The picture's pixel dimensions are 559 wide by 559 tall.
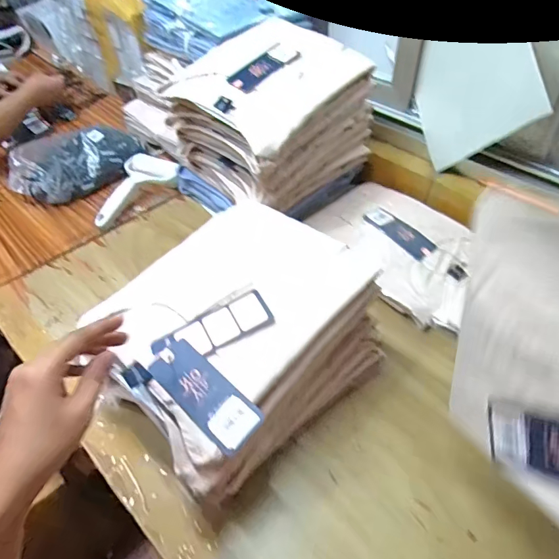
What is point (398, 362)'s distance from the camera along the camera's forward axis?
54.1cm

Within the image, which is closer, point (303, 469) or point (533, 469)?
point (533, 469)

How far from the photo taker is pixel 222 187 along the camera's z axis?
0.708 meters

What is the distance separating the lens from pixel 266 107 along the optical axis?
601 millimetres

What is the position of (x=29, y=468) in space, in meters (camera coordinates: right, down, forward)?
(-0.153, 0.115, 0.265)

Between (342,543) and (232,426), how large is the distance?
6.86 inches

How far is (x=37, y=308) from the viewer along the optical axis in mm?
620

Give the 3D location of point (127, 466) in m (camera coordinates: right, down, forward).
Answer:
(-0.163, 0.200, 0.465)

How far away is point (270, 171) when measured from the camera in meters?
0.588

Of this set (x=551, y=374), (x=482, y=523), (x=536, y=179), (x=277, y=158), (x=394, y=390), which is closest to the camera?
(x=551, y=374)

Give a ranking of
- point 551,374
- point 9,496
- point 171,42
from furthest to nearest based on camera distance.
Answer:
point 171,42, point 551,374, point 9,496

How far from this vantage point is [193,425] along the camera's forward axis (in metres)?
0.378

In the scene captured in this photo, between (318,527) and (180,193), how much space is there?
1.957 ft

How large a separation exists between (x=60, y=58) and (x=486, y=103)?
1.185m

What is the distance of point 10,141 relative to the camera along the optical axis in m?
0.948

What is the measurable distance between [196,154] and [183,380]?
43.5cm

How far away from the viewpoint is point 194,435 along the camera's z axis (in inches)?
14.76

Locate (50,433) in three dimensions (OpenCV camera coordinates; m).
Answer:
(-0.144, 0.097, 0.273)

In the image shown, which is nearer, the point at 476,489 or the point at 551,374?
the point at 551,374

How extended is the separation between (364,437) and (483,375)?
0.175 metres

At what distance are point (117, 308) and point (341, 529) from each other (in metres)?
0.324

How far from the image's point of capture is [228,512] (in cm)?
43.9

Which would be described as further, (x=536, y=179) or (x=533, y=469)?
(x=536, y=179)
